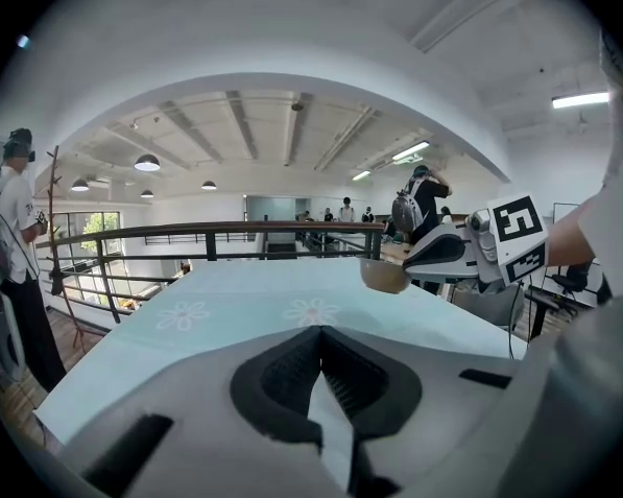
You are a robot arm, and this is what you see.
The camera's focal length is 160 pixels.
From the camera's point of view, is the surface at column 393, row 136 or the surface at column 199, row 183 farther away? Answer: surface at column 199, row 183
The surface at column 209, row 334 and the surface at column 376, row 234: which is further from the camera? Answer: surface at column 376, row 234
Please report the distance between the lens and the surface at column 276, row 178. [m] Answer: 5.68
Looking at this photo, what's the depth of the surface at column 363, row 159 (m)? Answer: 5.14
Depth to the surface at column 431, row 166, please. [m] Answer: 3.66
